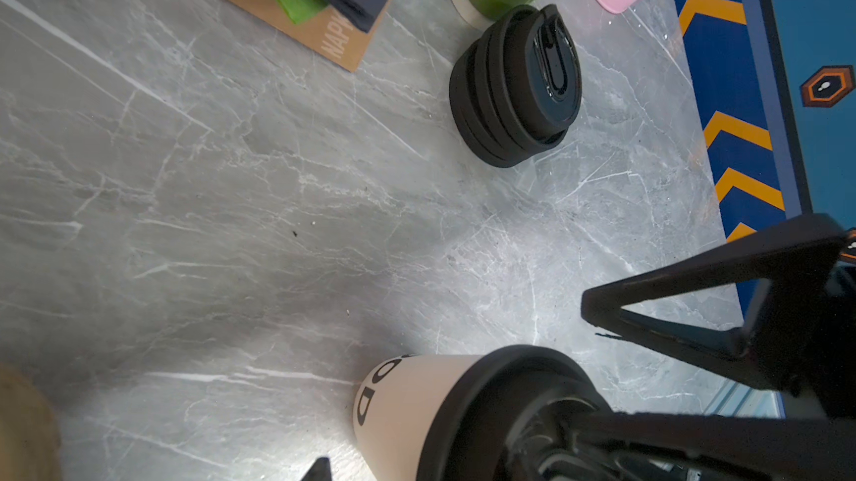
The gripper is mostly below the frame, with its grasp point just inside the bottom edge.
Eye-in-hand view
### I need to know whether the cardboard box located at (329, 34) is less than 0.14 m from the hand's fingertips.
No

